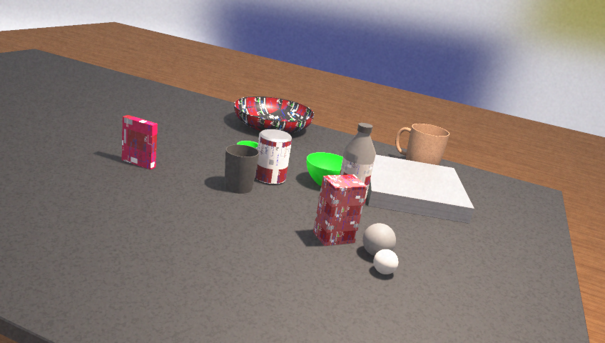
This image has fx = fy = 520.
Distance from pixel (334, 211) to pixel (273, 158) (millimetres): 261
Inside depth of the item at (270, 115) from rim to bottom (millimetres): 56
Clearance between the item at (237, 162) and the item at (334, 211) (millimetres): 188
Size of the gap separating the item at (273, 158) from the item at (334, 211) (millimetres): 207
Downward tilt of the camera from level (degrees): 23
